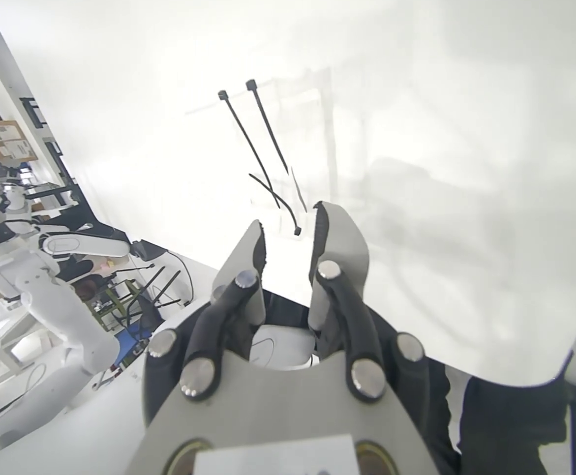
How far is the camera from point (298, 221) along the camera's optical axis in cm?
20.2

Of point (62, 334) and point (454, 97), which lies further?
point (62, 334)

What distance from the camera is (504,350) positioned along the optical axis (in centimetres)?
14.6

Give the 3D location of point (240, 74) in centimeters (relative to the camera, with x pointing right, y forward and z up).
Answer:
(-3.6, 16.9, 12.9)

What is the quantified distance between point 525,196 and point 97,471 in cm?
60.6

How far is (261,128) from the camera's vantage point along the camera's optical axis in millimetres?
180

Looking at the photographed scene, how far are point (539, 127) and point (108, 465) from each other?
0.617 meters

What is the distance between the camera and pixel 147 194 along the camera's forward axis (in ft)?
1.276

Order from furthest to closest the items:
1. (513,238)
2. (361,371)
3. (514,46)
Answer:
(513,238)
(514,46)
(361,371)

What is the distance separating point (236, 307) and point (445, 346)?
0.175 metres

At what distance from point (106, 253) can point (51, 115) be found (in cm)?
164.2

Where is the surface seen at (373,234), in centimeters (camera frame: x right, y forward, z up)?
(6.4, 16.4, 0.3)

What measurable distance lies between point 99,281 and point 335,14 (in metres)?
3.388

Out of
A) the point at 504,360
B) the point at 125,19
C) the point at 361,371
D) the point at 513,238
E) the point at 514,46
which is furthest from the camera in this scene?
the point at 125,19

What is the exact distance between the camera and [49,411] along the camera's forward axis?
1.855ft

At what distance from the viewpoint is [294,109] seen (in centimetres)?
15.6

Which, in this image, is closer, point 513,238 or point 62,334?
point 513,238

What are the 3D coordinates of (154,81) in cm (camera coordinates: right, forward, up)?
(-14.7, 23.8, 17.3)

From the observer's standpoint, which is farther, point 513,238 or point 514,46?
point 513,238

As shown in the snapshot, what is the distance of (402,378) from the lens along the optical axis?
64 millimetres

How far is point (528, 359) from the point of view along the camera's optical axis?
13.9 cm

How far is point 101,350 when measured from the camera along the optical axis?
0.679 m

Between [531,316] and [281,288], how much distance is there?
204 mm
